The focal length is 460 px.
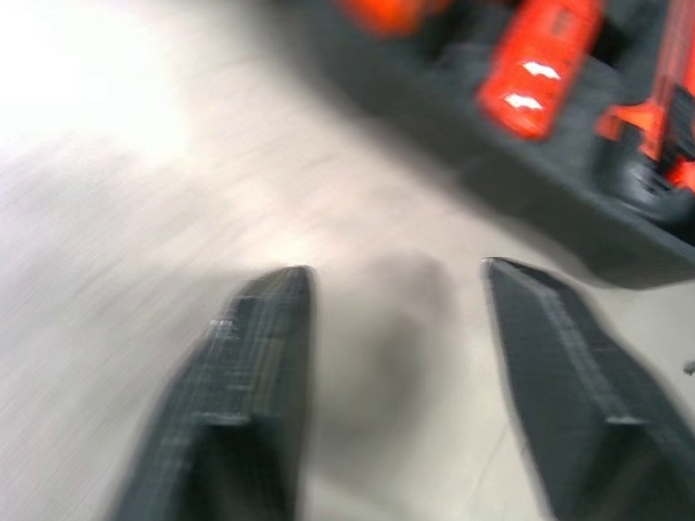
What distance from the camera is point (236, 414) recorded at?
0.058 m

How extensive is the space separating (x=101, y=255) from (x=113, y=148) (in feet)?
0.083

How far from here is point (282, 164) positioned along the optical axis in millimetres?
111

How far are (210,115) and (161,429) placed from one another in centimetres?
7.8

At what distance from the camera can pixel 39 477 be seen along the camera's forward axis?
77 mm

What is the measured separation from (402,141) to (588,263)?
6.2 centimetres

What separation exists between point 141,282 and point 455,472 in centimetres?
7.8

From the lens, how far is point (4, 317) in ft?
0.279

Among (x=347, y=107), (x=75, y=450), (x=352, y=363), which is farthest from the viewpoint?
(x=347, y=107)

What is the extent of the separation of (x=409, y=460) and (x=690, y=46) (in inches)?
5.98

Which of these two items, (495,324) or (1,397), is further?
(495,324)

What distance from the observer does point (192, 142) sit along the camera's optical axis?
0.106 m

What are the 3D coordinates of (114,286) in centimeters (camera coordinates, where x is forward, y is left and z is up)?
(9.2, 4.8, -0.5)

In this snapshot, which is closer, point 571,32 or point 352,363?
point 352,363

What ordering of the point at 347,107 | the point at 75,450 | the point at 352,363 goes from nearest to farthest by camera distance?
1. the point at 75,450
2. the point at 352,363
3. the point at 347,107

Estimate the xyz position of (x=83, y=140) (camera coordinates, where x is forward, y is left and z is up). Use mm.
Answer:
(100, 59, 27)

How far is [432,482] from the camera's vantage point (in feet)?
0.313

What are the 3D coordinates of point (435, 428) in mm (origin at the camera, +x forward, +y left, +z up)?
(99, -20, -37)

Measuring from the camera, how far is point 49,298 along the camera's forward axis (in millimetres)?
88

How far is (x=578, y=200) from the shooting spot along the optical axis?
0.372 feet

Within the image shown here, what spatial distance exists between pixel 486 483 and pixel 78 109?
0.124 m

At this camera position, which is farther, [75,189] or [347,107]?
[347,107]

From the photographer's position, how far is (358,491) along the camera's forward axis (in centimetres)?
9.0
